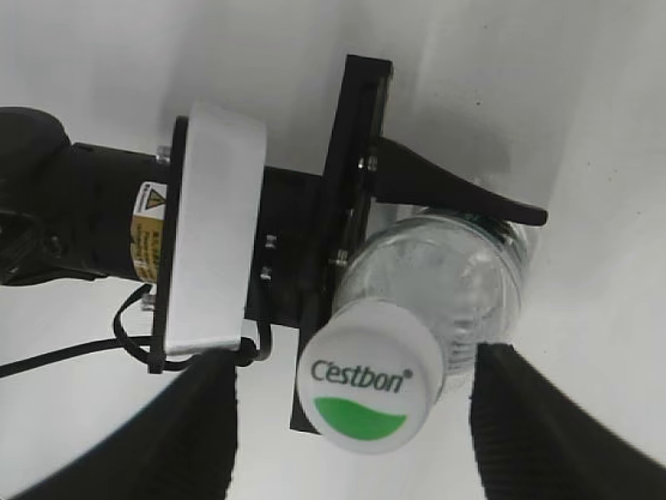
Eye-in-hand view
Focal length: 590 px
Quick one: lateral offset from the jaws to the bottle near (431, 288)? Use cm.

2.3cm to the right

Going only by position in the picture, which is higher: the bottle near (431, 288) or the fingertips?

the bottle near (431, 288)

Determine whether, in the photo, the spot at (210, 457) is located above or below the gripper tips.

below

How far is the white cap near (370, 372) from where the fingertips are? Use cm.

0.8cm

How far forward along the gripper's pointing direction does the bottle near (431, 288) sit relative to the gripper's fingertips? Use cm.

4.8cm

